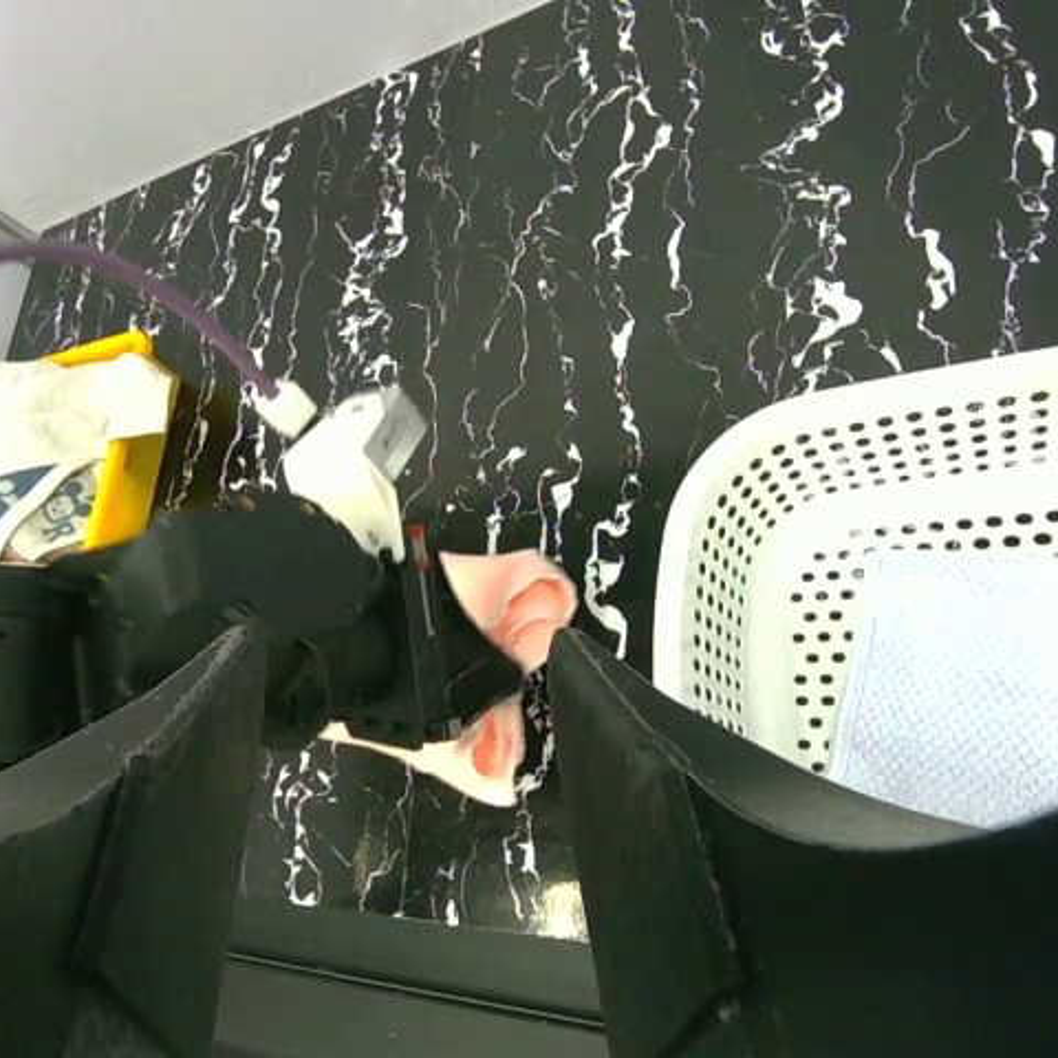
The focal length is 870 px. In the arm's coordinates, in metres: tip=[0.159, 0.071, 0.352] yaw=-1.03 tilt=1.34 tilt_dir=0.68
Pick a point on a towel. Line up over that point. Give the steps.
Towel: at (975, 706)
Spot straight below the gripper: (784, 829)
Offset right in the picture ~ 0.090 m
Offset up in the picture ~ 0.039 m
Picture right, in the arm's axes = (cos(yaw), sin(yaw)) = (cos(-1.03), sin(-1.03)) = (0.515, -0.857)
Picture up, in the arm's axes = (-sin(yaw), cos(yaw)) = (0.857, 0.515)
Move = offset right * picture right + offset up * picture up = 0.090 * (0.515, -0.857) + 0.039 * (0.857, 0.515) = (0.080, -0.057) m
Goal = tip + move = (0.159, 0.071) + (0.080, -0.057) = (0.239, 0.014) m
Length of the move = sqrt(0.080**2 + (-0.057)**2) = 0.098 m
Lined up to begin with (within 0.02 m)? 0.098 >= 0.02, so no
